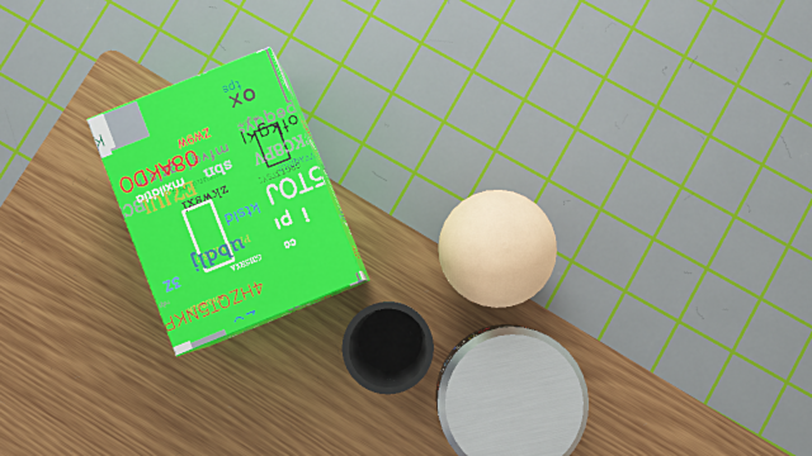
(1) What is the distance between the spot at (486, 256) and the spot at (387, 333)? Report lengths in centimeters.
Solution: 9.0
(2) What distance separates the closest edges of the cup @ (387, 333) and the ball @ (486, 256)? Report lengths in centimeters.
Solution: 2.4
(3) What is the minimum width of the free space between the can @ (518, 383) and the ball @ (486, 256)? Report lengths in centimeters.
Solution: 1.2
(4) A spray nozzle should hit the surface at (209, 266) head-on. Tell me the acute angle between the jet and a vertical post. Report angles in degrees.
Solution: 0
